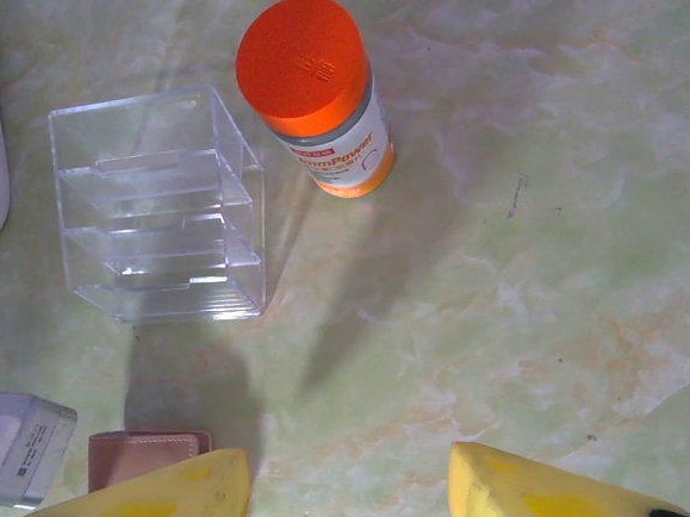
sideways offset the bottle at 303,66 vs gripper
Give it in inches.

0.6in left

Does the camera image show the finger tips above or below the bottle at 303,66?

below

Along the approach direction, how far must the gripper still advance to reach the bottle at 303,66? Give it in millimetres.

128mm

